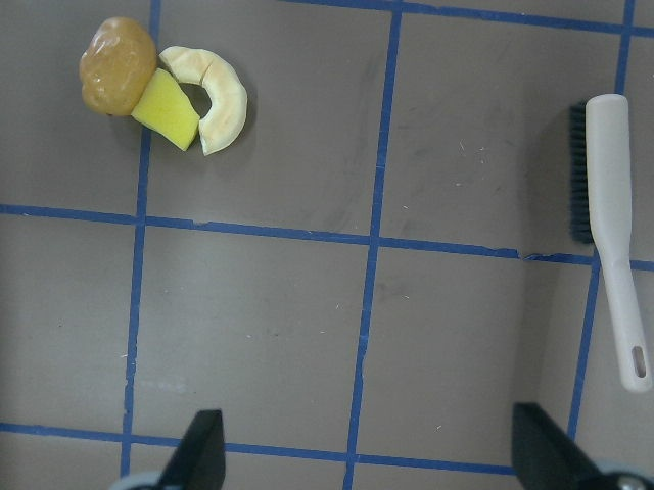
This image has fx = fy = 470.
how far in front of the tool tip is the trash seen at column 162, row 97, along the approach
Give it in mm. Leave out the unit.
313
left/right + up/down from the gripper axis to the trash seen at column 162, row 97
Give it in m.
0.174 to the left, 0.169 up
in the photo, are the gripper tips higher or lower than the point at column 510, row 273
lower
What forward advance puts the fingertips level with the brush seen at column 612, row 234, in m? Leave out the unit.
0.285
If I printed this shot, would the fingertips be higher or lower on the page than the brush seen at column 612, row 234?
lower
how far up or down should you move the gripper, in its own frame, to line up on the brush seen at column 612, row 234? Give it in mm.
40 up
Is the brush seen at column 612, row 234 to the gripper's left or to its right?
right
